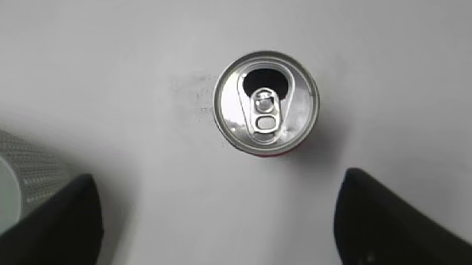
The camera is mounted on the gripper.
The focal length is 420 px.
Q1. Quick one: lateral offset from the jaws to the can? Reply in plain English.
A1. With respect to the gripper tips, the lateral displacement of the can is 2.6 centimetres to the right.

Q2. What is the depth gap between the gripper fingertips and the can, along the approach direction only? Reply in plain English.
A2. The along-axis distance from the fingertips to the can works out to 10.2 centimetres.

